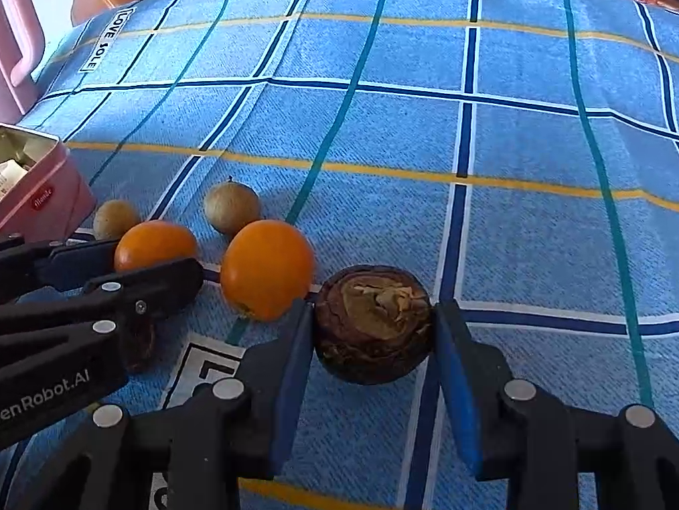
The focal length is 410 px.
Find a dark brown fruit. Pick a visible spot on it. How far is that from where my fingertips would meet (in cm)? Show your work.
Where the fingertips would meet: at (373, 317), depth ≈ 12.9 cm
Dark brown fruit: at (373, 312), depth ≈ 11.0 cm
Ahead = object depth - fingertip depth = 11.0 - 12.9 = -1.9 cm
Right of the fingertips ≈ 0.0 cm
Down from the fingertips ≈ -0.7 cm
Total distance = sqrt(ahead^2 + right^2 + down^2) = sqrt((-1.9)^2 + 0.0^2 + (-0.7)^2) = 2.0 cm
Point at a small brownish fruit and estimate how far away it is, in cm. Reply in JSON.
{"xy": [232, 204], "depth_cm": 17.8}
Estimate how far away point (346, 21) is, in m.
0.308
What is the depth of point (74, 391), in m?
0.072
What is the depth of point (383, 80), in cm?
27.1
